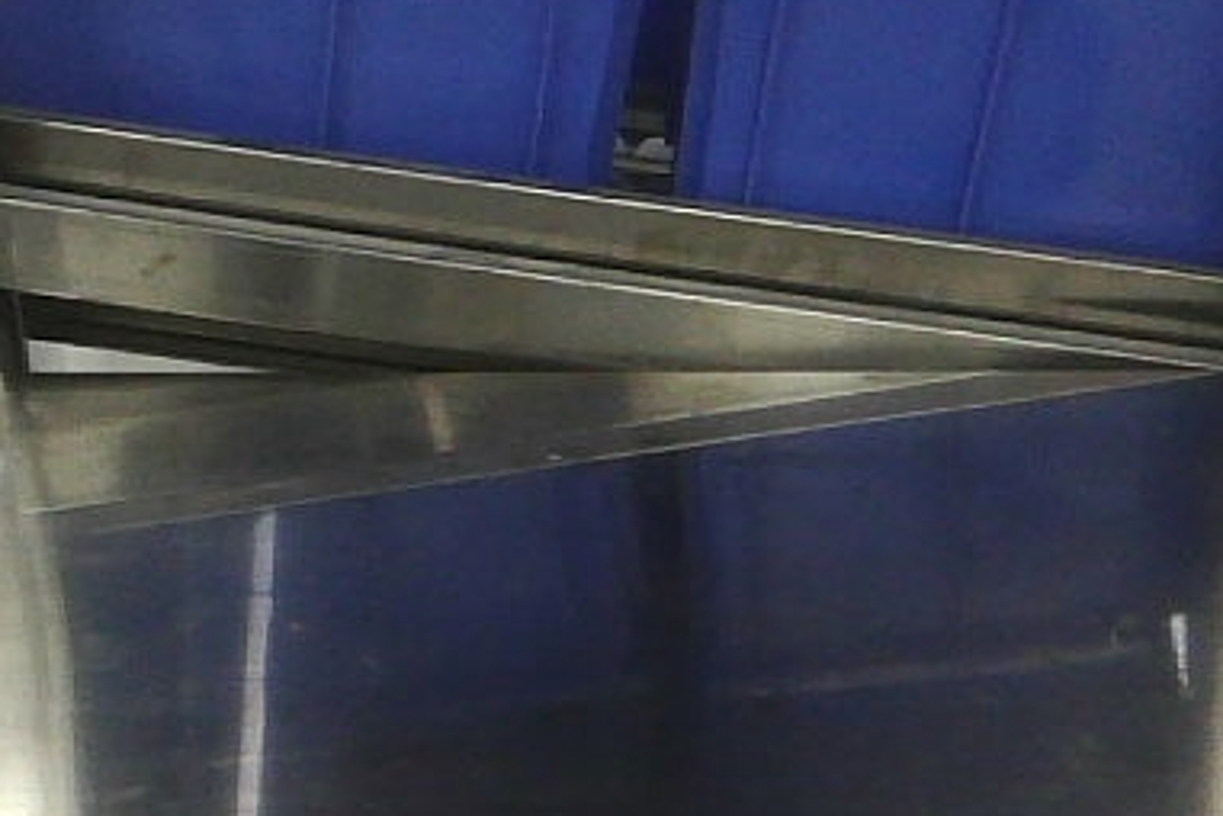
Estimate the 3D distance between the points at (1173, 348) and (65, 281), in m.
0.495
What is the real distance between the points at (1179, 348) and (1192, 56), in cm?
12.8
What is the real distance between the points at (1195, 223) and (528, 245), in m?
0.309
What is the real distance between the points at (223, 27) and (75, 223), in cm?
12.9
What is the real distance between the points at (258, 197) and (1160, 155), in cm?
41.1
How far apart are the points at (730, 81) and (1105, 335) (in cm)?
20.6
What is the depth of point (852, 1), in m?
0.702
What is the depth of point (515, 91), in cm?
74.7
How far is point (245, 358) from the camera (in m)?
0.765
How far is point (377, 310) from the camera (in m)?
0.686
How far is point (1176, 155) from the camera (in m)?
0.720
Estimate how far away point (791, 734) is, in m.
0.388
